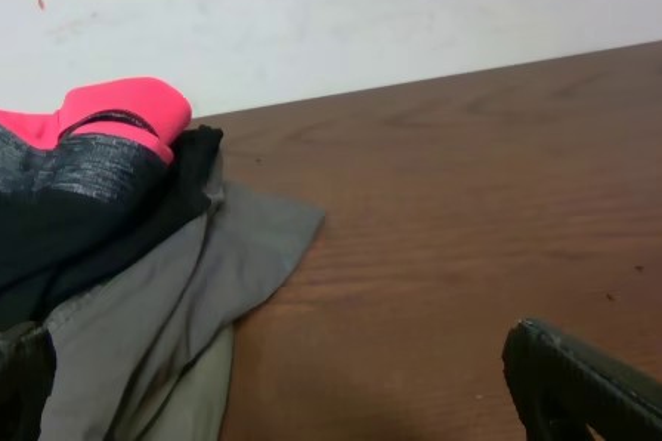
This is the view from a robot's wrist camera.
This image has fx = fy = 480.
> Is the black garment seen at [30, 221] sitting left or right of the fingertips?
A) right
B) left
B)
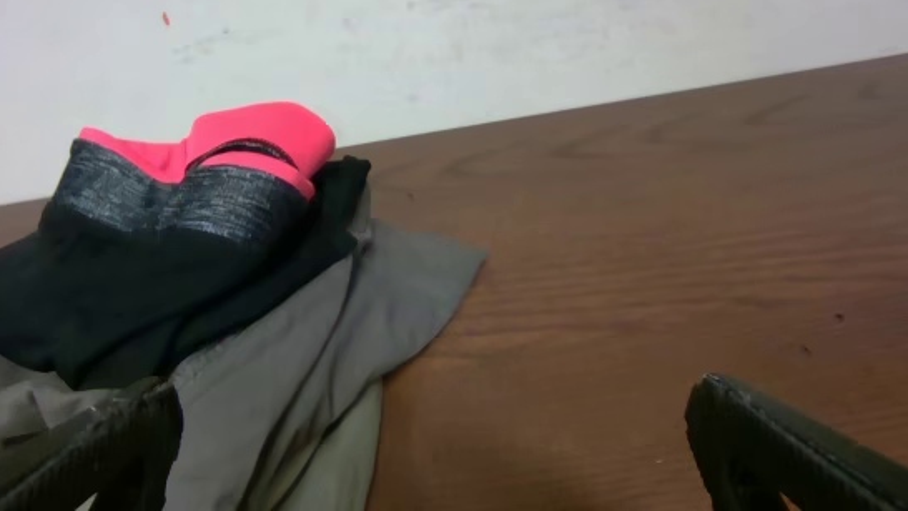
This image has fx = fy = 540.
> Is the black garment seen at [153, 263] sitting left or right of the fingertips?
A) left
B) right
A)
